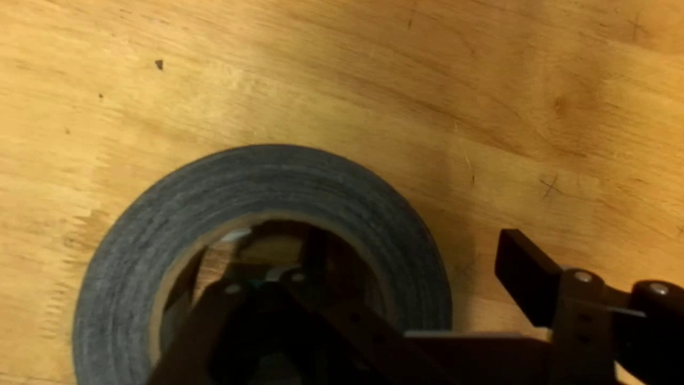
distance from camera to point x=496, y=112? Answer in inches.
7.9in
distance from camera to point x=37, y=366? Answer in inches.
6.6in
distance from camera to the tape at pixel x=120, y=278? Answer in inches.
5.2in
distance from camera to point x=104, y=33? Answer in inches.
6.6in
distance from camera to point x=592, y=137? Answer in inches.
8.2in
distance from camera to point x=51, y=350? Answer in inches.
6.6in
